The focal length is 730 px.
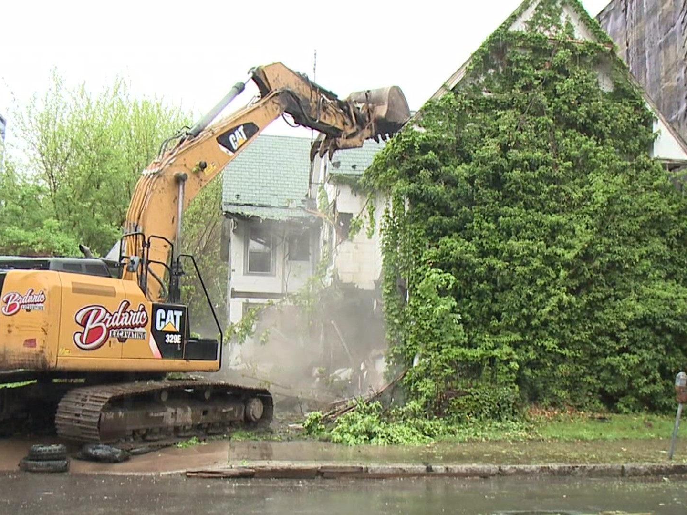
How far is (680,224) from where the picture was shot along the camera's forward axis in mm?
14634

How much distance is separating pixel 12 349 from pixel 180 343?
2.37 meters

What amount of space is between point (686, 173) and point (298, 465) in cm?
1056

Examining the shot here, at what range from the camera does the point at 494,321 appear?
1354cm

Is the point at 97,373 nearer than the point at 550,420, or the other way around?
the point at 97,373

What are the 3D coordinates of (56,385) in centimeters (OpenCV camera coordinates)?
(-441, 196, 1140)

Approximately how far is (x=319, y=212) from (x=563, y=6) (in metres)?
7.82

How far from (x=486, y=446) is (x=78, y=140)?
51.1 ft

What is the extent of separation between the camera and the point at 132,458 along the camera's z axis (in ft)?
31.5

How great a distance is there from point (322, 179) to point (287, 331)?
532 centimetres

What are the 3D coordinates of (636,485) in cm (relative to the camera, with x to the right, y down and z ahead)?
(360, 280, 891)

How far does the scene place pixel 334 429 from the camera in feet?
37.9

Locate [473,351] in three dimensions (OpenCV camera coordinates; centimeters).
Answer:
(233, 168, 1310)

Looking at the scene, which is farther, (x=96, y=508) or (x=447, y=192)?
(x=447, y=192)

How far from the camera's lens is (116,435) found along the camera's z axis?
976cm

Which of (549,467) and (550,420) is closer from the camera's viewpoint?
(549,467)

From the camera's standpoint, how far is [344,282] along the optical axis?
17.0 m

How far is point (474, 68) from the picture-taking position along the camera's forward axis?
589 inches

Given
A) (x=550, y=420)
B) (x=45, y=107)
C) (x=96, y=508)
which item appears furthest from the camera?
(x=45, y=107)

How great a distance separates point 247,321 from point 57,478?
8.09 metres

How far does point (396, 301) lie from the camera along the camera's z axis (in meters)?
14.0

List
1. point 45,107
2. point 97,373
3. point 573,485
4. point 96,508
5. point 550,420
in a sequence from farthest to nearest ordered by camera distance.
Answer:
point 45,107 → point 550,420 → point 97,373 → point 573,485 → point 96,508

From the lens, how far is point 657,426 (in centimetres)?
1297
